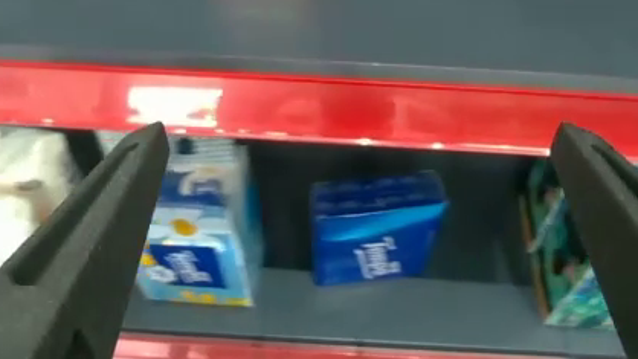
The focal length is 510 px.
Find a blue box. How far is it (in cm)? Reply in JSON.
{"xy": [376, 216], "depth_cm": 55.1}
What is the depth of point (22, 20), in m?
0.319
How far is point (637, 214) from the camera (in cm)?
9.7
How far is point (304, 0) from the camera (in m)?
0.334
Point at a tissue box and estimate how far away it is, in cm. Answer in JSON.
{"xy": [203, 248], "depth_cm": 53.1}
